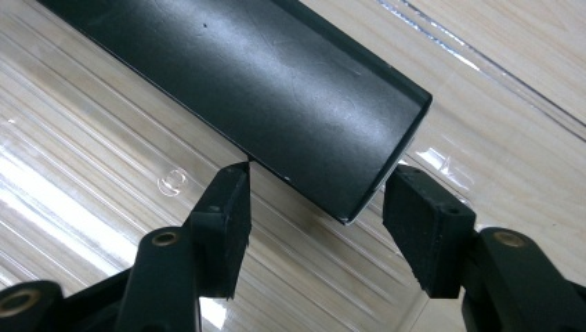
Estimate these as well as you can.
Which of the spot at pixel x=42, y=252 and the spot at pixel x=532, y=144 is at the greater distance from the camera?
The spot at pixel x=532, y=144.
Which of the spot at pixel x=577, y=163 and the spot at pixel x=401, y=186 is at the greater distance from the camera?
The spot at pixel x=577, y=163.
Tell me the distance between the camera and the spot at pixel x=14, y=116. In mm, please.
140 mm.
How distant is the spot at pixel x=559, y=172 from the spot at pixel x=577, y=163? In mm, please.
11 mm.
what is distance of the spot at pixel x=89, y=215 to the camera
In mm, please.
136 mm.
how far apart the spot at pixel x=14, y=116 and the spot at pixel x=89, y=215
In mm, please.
59 mm.
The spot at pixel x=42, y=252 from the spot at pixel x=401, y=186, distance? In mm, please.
154 mm.
